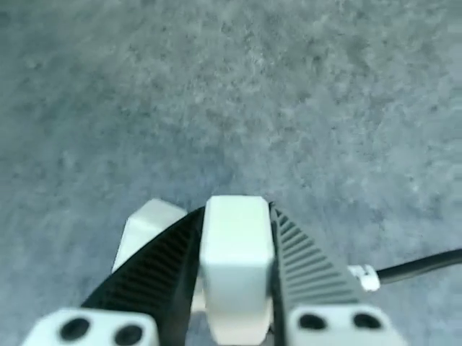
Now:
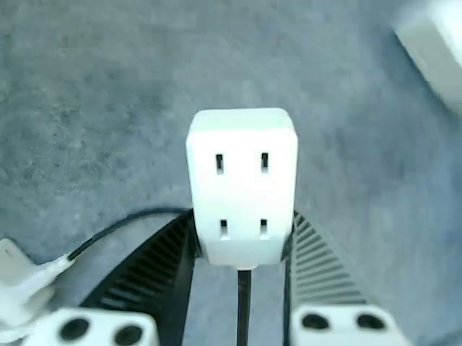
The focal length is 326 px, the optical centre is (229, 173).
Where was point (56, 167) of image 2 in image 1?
[421, 109]
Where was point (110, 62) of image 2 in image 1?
out of view
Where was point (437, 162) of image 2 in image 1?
out of view
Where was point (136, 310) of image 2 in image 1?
on the gripper
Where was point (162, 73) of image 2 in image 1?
out of view
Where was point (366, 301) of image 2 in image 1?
on the gripper
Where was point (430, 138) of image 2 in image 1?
out of view
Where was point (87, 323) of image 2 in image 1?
on the gripper
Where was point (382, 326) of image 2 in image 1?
on the gripper
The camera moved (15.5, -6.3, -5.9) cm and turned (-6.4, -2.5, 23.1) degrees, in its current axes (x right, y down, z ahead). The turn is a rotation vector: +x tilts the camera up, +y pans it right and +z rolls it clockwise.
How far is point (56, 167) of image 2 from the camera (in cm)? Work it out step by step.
In image 1: (421, 109)
Lens distortion: small
Corrected for the turn = (421, 109) rotated by (6.4, 2.5, -23.1) degrees = (398, -10)
Parallax in x = 398 - 56 = 342 px
Pixels from centre = 398 - 229 = 169 px
Depth = (focal length · move right - pixels from centre · move ahead) / parallax = (326 · 15.5 - 169 · (-5.9)) / 342 = (5053 - (-997.1)) / 342 = 6050.1 / 342 = 17.7 cm
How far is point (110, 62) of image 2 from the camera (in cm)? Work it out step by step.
In image 1: out of view, so can't triangulate
Estimated depth ≈ 15.1 cm
